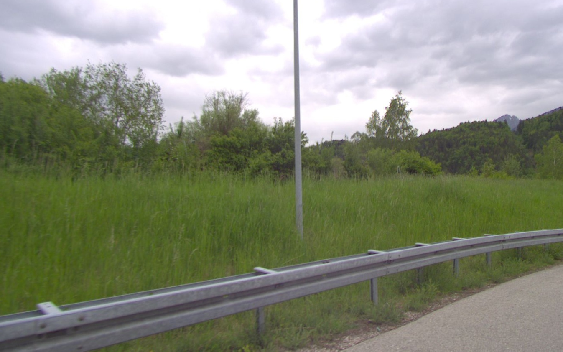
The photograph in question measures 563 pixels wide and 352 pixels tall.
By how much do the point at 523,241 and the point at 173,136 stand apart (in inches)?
510

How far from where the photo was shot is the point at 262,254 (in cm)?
694

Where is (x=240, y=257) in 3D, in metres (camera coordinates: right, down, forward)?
(-0.65, 1.25, 6.62)

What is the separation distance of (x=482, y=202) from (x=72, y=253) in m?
13.1

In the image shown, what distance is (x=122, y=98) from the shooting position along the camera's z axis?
1589 cm

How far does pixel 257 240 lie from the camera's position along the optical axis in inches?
275

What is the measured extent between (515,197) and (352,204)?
31.3 ft

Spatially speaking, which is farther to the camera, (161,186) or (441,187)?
(441,187)

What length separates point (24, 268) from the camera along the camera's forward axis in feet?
15.3

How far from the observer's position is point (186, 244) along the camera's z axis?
638 cm

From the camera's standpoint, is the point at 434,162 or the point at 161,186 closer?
the point at 161,186

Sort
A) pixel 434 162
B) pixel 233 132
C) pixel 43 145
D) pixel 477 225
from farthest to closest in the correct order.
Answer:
pixel 434 162
pixel 233 132
pixel 477 225
pixel 43 145

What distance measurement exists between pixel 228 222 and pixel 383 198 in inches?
202

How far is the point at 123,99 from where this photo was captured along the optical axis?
1501 centimetres

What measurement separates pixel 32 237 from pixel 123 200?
2.12 meters

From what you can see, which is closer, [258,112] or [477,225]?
[477,225]

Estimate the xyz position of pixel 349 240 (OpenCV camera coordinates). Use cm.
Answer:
(135, 121, 804)

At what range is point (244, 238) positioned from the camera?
7.04 m

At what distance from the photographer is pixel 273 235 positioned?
748cm

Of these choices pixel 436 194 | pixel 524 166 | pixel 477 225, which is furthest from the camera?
pixel 524 166

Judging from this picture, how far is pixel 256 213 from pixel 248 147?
9373 mm

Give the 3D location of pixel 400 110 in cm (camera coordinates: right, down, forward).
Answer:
(1369, -724, 4743)

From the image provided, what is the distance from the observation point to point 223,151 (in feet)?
51.7
